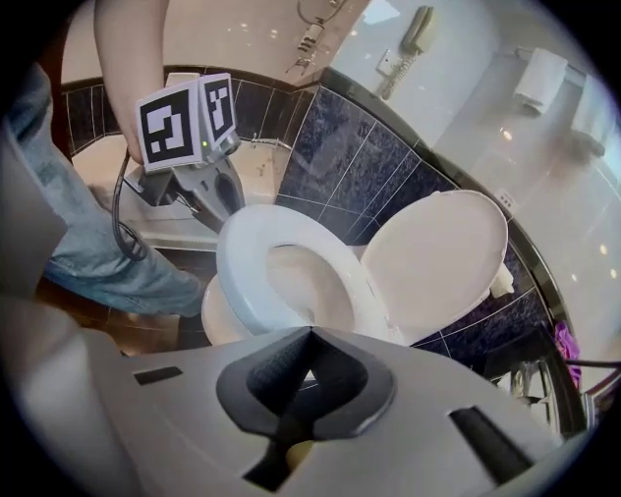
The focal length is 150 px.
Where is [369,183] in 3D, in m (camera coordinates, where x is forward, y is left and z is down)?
(0.628, -0.274, -0.304)

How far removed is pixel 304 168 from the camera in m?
0.517

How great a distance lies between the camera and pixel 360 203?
2.364ft

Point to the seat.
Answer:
(243, 271)

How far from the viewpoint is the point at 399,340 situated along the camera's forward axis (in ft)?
1.284

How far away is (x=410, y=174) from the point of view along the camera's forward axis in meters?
0.616

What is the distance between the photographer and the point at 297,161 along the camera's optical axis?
490 mm

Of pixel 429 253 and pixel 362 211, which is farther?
pixel 362 211

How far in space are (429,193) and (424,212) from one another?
27.9cm

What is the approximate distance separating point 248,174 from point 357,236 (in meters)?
0.739

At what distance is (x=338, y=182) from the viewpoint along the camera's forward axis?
1.955ft

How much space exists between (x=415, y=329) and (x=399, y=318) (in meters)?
0.070

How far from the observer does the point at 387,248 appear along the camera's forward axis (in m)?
0.464

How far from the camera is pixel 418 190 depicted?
588 mm

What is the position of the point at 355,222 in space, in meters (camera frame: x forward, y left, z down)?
(0.832, -0.259, -0.152)

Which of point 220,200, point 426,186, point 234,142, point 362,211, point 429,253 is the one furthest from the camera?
point 362,211

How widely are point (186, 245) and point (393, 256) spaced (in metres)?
0.990

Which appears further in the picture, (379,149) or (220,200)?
(379,149)
